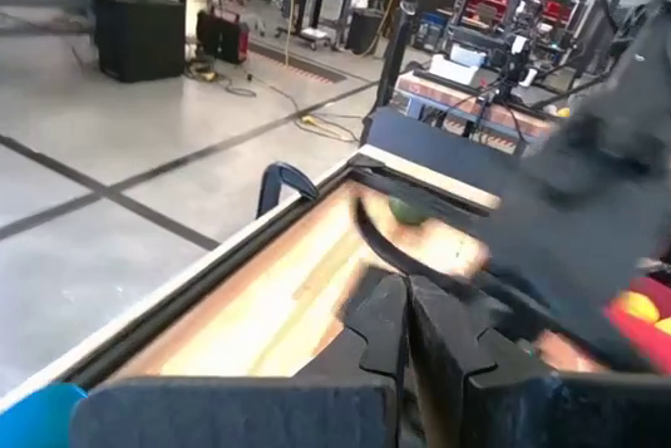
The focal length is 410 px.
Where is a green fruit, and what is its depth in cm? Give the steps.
Pixel: (409, 215)
Opposite edges: (388, 205), (423, 222)
Apparent size = sqrt((423 - 388)^2 + (222 - 205)^2) = 39 px
True size: about 6.2 cm
Depth = focal length * true size / apparent size = 410 * 6.2 / 39 = 65.2 cm
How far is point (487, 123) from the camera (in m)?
1.635
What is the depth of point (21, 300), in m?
1.343
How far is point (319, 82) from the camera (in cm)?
444.6
